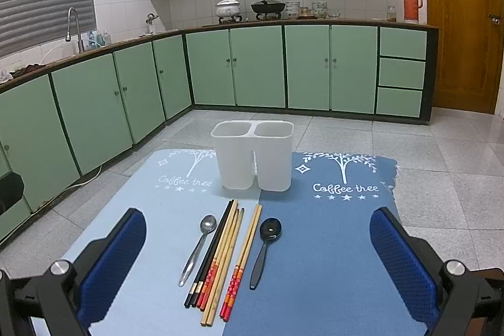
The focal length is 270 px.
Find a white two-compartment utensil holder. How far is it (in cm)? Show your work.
Pixel: (253, 154)
Endpoints: (215, 154), (291, 156)
Size in the image = √((291 - 215)² + (156 - 154)²) = 76 px
Physical size ≈ 14.5 cm
Depth = focal length × physical size / size in the image = 270 × 14.5 / 76 = 51.5 cm
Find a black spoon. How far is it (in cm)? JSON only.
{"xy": [264, 252], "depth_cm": 38.8}
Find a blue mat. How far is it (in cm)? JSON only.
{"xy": [324, 289], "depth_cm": 31.7}
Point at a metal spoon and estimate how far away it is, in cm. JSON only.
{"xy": [197, 248], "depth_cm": 40.1}
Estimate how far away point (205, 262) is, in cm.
37.1
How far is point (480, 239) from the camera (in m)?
0.84
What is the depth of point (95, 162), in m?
1.55
